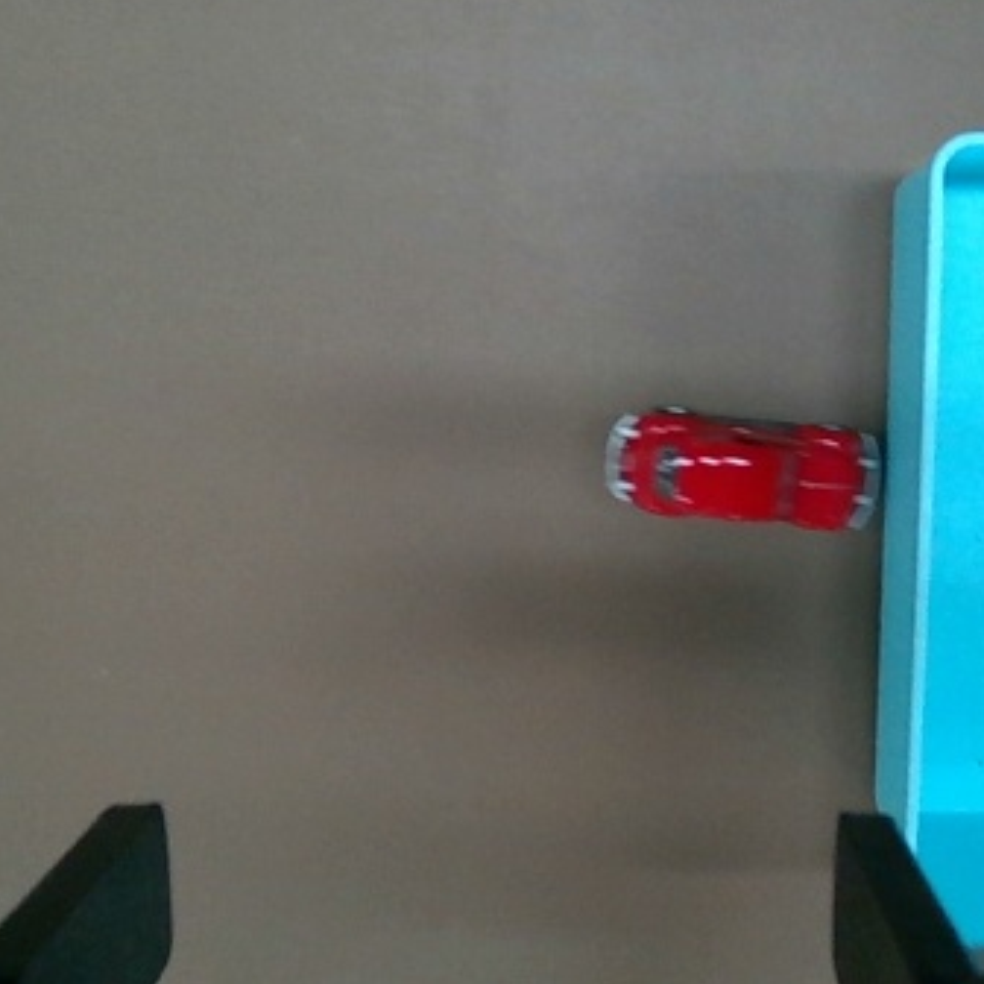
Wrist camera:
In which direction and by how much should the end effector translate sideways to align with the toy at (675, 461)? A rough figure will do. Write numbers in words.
right: five centimetres
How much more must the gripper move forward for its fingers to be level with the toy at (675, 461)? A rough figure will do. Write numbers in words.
thirty-two centimetres
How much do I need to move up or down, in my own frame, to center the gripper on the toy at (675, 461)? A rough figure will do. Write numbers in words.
up: one centimetre
